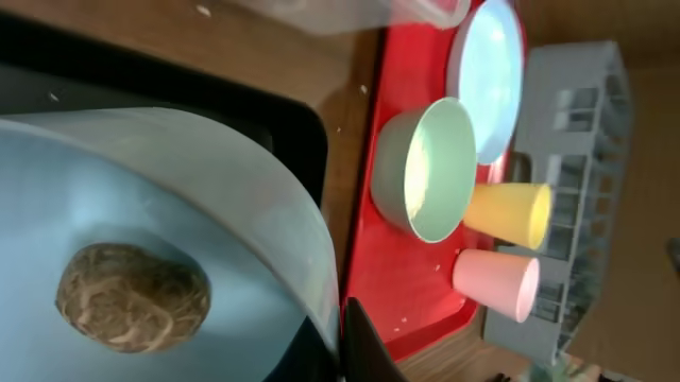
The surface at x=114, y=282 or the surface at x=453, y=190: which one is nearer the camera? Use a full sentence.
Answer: Comparing how far the surface at x=114, y=282 and the surface at x=453, y=190 are from the camera, the nearer is the surface at x=114, y=282.
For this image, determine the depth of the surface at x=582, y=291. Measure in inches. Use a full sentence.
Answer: Along the camera's viewing axis, the surface at x=582, y=291 is 28.7 inches out.
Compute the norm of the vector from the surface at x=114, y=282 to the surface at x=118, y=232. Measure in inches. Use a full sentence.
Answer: As the crow flies, the surface at x=114, y=282 to the surface at x=118, y=232 is 0.7 inches.
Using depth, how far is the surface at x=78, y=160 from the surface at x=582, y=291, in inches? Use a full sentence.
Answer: The actual distance between the surface at x=78, y=160 and the surface at x=582, y=291 is close to 35.2 inches.
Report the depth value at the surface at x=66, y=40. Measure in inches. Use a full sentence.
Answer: Measured from the camera, the surface at x=66, y=40 is 4.8 inches away.
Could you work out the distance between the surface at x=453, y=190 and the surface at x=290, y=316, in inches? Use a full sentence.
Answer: A straight line from the surface at x=453, y=190 to the surface at x=290, y=316 would be 9.4 inches long.
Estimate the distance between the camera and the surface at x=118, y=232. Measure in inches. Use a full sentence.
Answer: Looking through the camera, the surface at x=118, y=232 is about 4.6 inches away.
